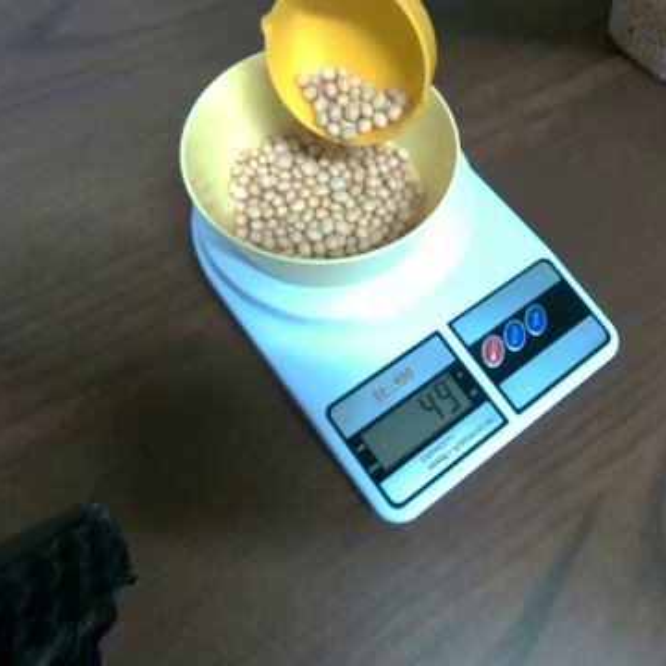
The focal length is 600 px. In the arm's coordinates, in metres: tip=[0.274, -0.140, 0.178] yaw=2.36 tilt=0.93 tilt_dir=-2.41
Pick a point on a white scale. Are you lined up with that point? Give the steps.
White scale: pixel (406, 352)
Spot straight below the gripper: (376, 603)
Error right in the image: about 0.010 m
Error up in the image: about 0.108 m
Image right, in the arm's axes = (cos(yaw), sin(yaw)) = (cos(2.36), sin(2.36)) = (-0.710, 0.704)
Image up, in the arm's axes = (-sin(yaw), cos(yaw)) = (-0.704, -0.710)
Move = error right * image right + error up * image up = 0.010 * (-0.710, 0.704) + 0.108 * (-0.704, -0.710) = (-0.083, -0.070) m
Target = tip + move = (0.274, -0.140) + (-0.083, -0.070) = (0.191, -0.210) m
Length of the move = sqrt((-0.083)^2 + (-0.070)^2) = 0.109 m
Lined up (within 0.02 m)? 0.109 >= 0.02, so no
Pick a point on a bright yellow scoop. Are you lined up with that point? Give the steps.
Bright yellow scoop: pixel (352, 65)
Spot straight below the gripper: (376, 603)
Error right in the image: about -0.020 m
Error up in the image: about 0.213 m
Image right, in the arm's axes = (cos(yaw), sin(yaw)) = (cos(2.36), sin(2.36)) = (-0.710, 0.704)
Image up, in the arm's axes = (-sin(yaw), cos(yaw)) = (-0.704, -0.710)
Move = error right * image right + error up * image up = -0.020 * (-0.710, 0.704) + 0.213 * (-0.704, -0.710) = (-0.136, -0.165) m
Target = tip + move = (0.274, -0.140) + (-0.136, -0.165) = (0.138, -0.305) m
Length of the move = sqrt((-0.136)^2 + (-0.165)^2) = 0.214 m
Lined up (within 0.02 m)? 0.214 >= 0.02, so no
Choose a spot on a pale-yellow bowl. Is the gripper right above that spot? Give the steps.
Pale-yellow bowl: pixel (322, 185)
Spot straight below the gripper: (376, 603)
Error right in the image: about -0.033 m
Error up in the image: about 0.180 m
Image right, in the arm's axes = (cos(yaw), sin(yaw)) = (cos(2.36), sin(2.36)) = (-0.710, 0.704)
Image up, in the arm's axes = (-sin(yaw), cos(yaw)) = (-0.704, -0.710)
Move = error right * image right + error up * image up = -0.033 * (-0.710, 0.704) + 0.180 * (-0.704, -0.710) = (-0.103, -0.151) m
Target = tip + move = (0.274, -0.140) + (-0.103, -0.151) = (0.171, -0.291) m
Length of the move = sqrt((-0.103)^2 + (-0.151)^2) = 0.183 m
Lined up (within 0.02 m)? 0.183 >= 0.02, so no
